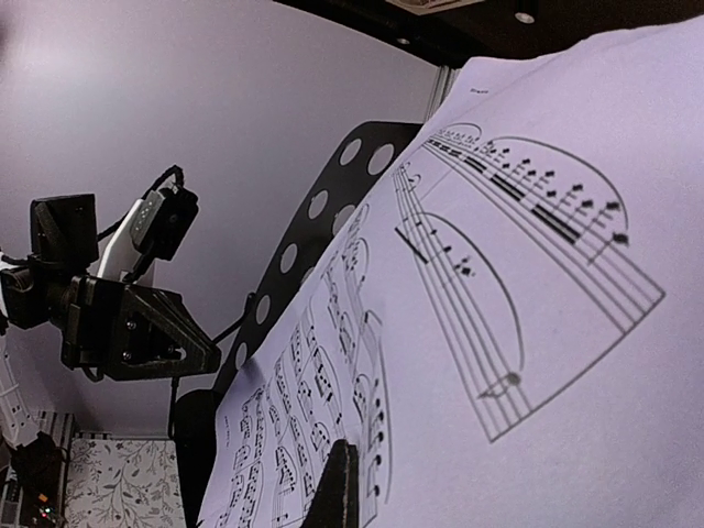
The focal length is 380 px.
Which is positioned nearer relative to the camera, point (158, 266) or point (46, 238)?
point (46, 238)

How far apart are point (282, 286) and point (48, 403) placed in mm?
810

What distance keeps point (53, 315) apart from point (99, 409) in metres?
0.625

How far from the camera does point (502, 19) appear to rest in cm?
268.5

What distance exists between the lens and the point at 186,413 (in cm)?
25.8

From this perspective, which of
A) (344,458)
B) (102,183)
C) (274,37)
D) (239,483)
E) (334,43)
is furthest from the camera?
(334,43)

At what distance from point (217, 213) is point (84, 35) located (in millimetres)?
426

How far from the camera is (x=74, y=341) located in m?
0.200

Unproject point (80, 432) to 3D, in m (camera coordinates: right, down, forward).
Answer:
(-0.634, 0.396, 0.647)

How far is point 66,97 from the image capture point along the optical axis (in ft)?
1.529

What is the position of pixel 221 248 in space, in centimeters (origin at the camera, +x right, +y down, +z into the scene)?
(-25.8, -2.8, 70.3)

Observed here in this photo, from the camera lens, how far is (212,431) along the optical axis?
0.803 ft

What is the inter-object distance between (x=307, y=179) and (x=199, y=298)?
12.87 inches

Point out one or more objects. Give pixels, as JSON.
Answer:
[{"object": "page", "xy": [529, 219]}]

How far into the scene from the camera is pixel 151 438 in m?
0.713

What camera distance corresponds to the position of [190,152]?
608mm

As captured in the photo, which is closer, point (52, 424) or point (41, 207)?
point (41, 207)

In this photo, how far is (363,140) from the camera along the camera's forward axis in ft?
0.801
